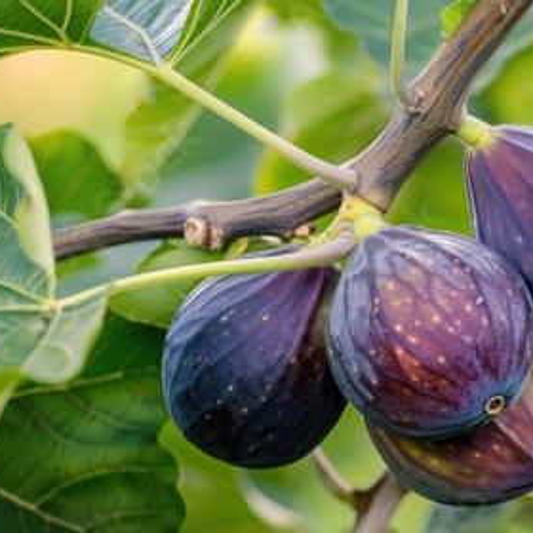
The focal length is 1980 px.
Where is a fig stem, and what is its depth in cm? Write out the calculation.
Position in the image: (229, 267)
Endpoints: (61, 301), (355, 240)
Apparent size = sqrt((355 - 61)^2 + (301 - 240)^2) = 300 px
Physical size: about 6.7 cm
Depth = focal length * physical size / apparent size = 1980 * 6.7 / 300 = 44.2 cm
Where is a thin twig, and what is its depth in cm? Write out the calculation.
Position in the image: (206, 221)
Endpoints: (54, 240), (339, 202)
Apparent size = sqrt((339 - 54)^2 + (240 - 202)^2) = 288 px
Physical size: about 7.0 cm
Depth = focal length * physical size / apparent size = 1980 * 7.0 / 288 = 48.1 cm
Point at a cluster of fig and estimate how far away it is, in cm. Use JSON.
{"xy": [444, 318], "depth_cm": 41.8}
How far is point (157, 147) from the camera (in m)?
0.617
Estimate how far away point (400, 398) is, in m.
0.422
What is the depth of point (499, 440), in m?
0.442
